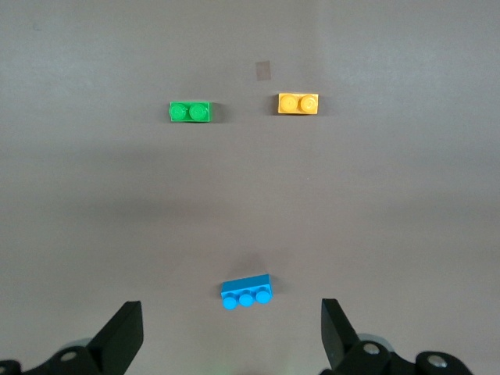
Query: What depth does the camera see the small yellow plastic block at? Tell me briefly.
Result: Depth: 0.48 m.
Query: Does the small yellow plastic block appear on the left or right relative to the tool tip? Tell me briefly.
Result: Easy: right.
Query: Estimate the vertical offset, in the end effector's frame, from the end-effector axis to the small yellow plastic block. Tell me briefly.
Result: 0.17 m up relative to the gripper axis.
